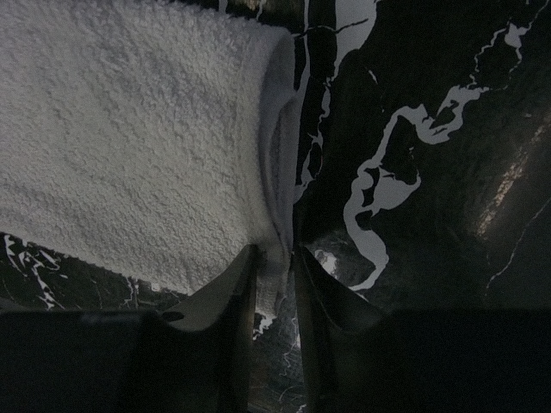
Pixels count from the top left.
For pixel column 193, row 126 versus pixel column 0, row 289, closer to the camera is pixel column 193, row 126.
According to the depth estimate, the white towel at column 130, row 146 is 13.4 cm from the camera.
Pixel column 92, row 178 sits 15.1 cm from the camera.
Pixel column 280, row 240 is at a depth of 14.0 cm.
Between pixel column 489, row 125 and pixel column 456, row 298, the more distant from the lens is pixel column 456, row 298.
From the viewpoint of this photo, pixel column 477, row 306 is 14.5 cm away.
